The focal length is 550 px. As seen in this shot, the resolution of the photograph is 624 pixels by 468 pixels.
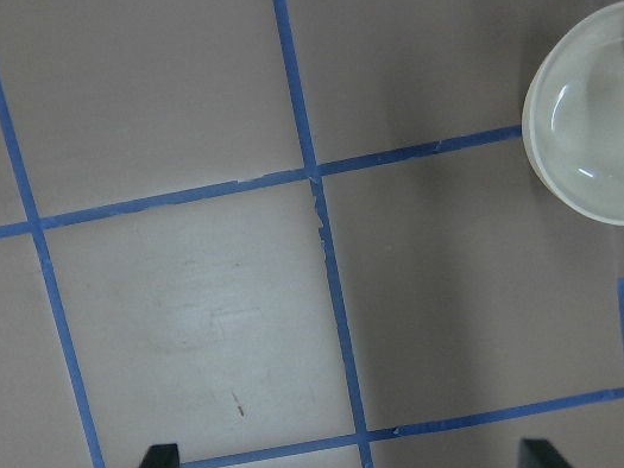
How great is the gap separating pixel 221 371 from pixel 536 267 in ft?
0.933

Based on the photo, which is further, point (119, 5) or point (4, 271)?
point (4, 271)

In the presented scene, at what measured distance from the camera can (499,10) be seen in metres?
0.441

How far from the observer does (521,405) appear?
0.483 m

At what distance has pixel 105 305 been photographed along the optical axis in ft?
1.545

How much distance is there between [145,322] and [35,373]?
0.111m

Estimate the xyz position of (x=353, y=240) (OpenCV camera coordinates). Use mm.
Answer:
(35, 6, 464)

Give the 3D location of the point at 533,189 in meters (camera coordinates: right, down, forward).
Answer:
(0.182, -0.037, 0.460)

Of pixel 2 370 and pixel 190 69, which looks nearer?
pixel 190 69

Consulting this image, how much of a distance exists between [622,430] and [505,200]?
0.769 feet

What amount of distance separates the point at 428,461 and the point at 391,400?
6.7 cm

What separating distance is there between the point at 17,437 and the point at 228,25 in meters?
0.406

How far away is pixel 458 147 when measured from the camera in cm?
45.4

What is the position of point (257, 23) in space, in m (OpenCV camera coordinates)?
(-0.043, -0.166, 0.441)

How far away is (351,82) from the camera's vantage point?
0.447 metres

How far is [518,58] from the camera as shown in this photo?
0.446 meters

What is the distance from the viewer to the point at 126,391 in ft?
1.579

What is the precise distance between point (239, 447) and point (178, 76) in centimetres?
32.4

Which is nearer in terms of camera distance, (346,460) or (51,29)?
(51,29)

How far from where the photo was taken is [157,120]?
1.479 feet

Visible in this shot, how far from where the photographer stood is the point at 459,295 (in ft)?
1.542
